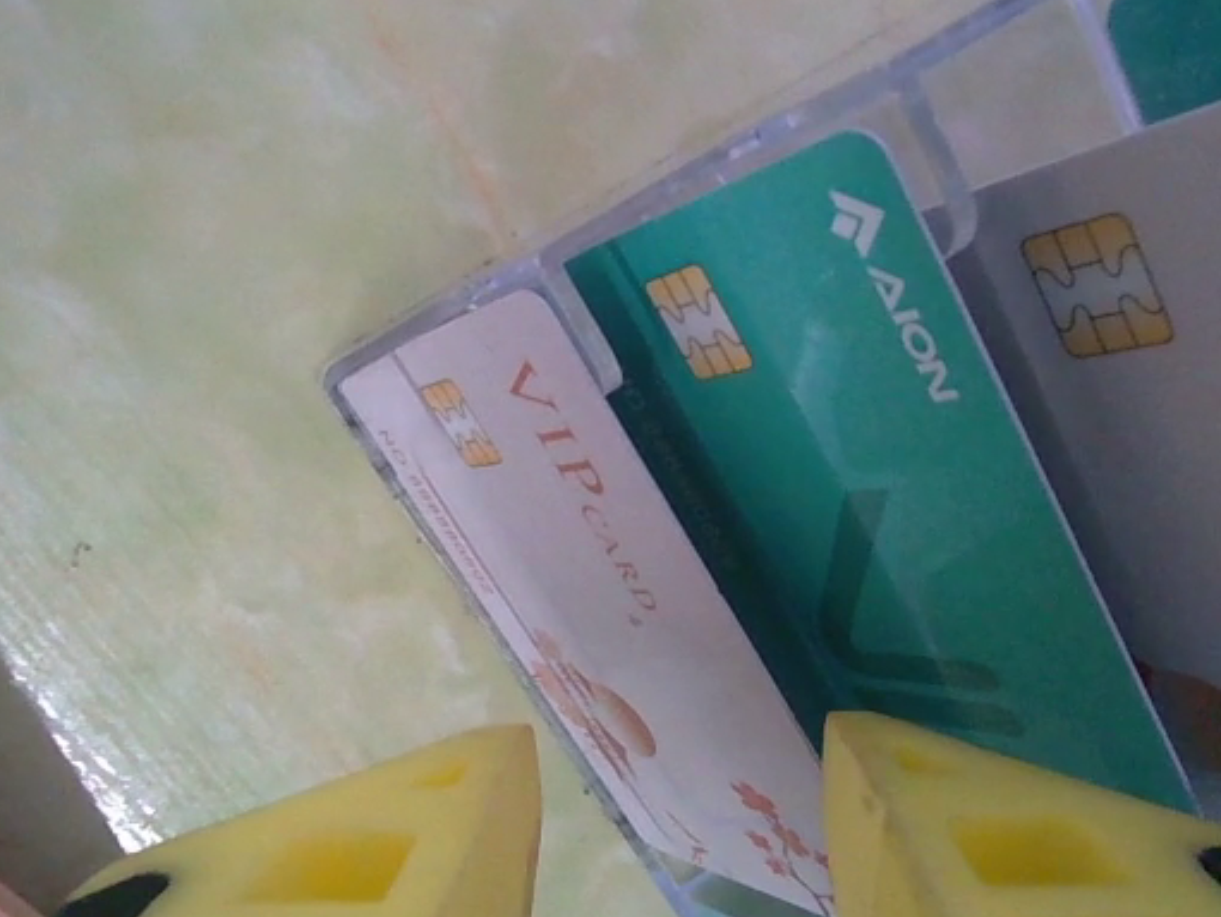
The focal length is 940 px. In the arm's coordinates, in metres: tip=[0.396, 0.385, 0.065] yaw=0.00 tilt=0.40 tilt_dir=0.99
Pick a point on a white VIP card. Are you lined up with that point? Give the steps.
White VIP card: pixel (503, 446)
Where the gripper would land: (648, 695)
Error right in the picture ≈ -0.015 m
Error up in the picture ≈ 0.030 m
Picture right, in the arm's axes = (cos(yaw), sin(yaw)) = (cos(0.00), sin(0.00)) = (1.000, 0.000)
Picture up, in the arm's axes = (-sin(yaw), cos(yaw)) = (0.000, 1.000)
Move = error right × picture right + error up × picture up = -0.015 × (1.000, 0.000) + 0.030 × (0.000, 1.000) = (-0.015, 0.030) m
Goal = tip + move = (0.396, 0.385) + (-0.015, 0.030) = (0.381, 0.415) m
Distance to move = √((-0.015)² + 0.030²) = 0.034 m
Lined up (within 0.02 m)? 0.034 ≥ 0.02, so no
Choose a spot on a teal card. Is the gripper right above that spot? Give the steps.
Teal card: pixel (812, 405)
Where the gripper would land: (648, 695)
Error right in the picture ≈ 0.012 m
Error up in the picture ≈ 0.036 m
Picture right, in the arm's axes = (cos(yaw), sin(yaw)) = (cos(0.00), sin(0.00)) = (1.000, 0.000)
Picture up, in the arm's axes = (-sin(yaw), cos(yaw)) = (0.000, 1.000)
Move = error right × picture right + error up × picture up = 0.012 × (1.000, 0.000) + 0.036 × (0.000, 1.000) = (0.012, 0.036) m
Goal = tip + move = (0.396, 0.385) + (0.012, 0.036) = (0.408, 0.421) m
Distance to move = √(0.012² + 0.036²) = 0.038 m
Lined up (within 0.02 m)? 0.038 ≥ 0.02, so no
